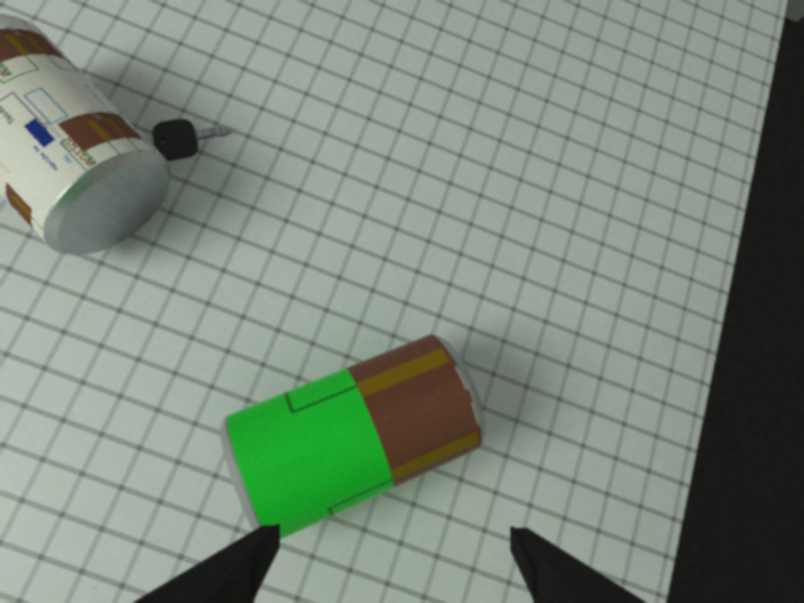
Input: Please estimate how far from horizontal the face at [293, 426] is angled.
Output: Approx. 25°
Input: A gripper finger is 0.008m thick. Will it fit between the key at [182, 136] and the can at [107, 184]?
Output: Yes
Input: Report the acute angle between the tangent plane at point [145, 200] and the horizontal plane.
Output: Approx. 90°
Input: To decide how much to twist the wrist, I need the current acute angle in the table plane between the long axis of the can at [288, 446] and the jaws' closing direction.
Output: Approx. 24°
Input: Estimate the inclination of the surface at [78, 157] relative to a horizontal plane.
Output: Approx. 4°
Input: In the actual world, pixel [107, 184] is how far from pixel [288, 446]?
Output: Approx. 0.156m
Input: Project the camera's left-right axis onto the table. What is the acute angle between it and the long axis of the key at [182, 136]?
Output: Approx. 15°
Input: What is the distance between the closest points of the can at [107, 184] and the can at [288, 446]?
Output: Approx. 0.120m
